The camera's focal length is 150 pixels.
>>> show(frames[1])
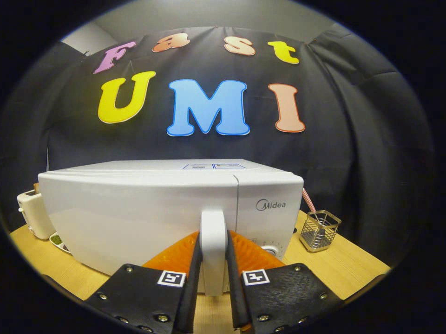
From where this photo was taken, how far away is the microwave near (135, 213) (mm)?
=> 124 millimeters
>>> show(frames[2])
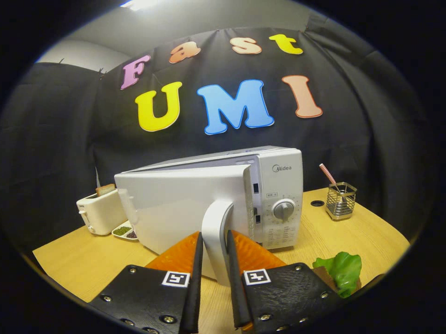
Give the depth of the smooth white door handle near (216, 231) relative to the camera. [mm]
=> 122 millimeters
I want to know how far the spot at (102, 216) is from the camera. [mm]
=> 390 millimeters
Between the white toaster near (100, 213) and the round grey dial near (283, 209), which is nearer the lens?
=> the round grey dial
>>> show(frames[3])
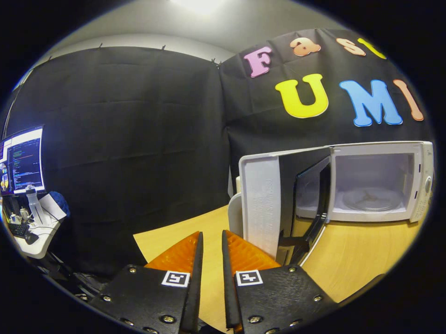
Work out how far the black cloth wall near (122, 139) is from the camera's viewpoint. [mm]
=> 656 millimeters
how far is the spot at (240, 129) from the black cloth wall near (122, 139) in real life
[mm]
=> 757 millimeters
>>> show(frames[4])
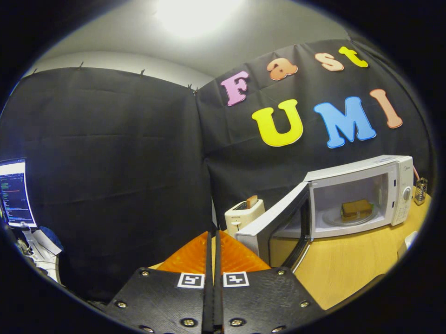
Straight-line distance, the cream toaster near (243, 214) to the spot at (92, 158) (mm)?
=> 778 millimeters
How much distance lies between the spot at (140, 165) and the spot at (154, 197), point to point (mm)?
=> 222 millimeters
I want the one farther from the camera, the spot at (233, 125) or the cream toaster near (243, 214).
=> the spot at (233, 125)
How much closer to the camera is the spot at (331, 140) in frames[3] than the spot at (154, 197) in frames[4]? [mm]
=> 161 millimeters
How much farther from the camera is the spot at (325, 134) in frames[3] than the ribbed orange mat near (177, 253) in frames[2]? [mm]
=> 552 millimeters
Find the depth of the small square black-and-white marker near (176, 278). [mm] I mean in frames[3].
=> 57 millimeters
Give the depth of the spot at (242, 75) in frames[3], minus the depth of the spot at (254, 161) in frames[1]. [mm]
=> 364 millimeters
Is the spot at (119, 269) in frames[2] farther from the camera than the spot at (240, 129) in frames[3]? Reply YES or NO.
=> NO
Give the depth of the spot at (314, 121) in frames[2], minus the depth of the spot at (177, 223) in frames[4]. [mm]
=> -245 millimeters
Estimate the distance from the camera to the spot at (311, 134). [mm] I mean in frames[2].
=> 621 millimeters
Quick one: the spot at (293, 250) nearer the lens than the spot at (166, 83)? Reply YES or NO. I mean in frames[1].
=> YES
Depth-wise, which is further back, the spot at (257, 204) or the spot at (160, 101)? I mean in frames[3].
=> the spot at (160, 101)
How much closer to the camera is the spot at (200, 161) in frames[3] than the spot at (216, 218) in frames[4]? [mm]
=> 219 millimeters
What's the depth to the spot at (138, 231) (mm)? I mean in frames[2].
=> 285 millimeters
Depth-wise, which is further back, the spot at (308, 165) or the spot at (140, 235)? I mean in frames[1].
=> the spot at (308, 165)
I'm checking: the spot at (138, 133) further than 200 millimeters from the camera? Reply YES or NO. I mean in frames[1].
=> YES
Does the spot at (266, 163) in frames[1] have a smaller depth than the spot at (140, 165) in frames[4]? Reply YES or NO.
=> YES
